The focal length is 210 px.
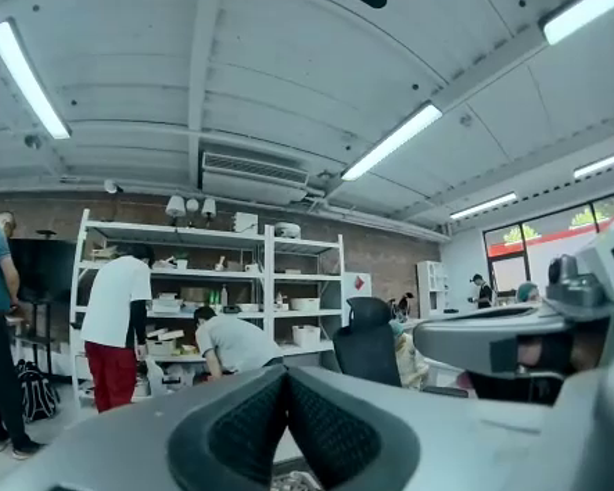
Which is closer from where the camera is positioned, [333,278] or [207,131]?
[207,131]

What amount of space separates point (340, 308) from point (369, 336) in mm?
1494

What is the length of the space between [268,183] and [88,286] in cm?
226.4

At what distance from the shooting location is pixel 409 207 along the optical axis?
3756 mm

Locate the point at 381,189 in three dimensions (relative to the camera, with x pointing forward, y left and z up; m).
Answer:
(3.190, -1.172, 0.879)

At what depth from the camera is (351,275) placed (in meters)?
2.625

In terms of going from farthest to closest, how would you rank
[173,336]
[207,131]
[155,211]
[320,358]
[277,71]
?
[320,358] → [155,211] → [207,131] → [173,336] → [277,71]

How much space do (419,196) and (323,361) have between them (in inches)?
119.19

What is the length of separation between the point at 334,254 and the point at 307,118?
1977 mm

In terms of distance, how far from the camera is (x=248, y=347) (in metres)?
1.145

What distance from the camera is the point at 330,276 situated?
7.980ft

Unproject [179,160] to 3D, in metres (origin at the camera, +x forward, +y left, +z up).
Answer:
(2.182, 1.522, 1.079)

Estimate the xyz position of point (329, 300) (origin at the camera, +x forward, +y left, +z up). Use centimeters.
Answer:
(267.9, -29.9, -71.5)

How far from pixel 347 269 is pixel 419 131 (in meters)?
2.236

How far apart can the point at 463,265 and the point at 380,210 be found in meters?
2.245

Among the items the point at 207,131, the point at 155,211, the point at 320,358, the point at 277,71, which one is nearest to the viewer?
the point at 277,71

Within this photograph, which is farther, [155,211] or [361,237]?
[361,237]

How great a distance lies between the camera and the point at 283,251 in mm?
2780

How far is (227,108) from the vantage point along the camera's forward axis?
64.41 inches

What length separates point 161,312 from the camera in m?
1.527

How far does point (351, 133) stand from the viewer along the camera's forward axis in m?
2.073

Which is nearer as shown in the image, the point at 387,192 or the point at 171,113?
the point at 171,113

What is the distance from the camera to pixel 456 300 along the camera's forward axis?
3.995m
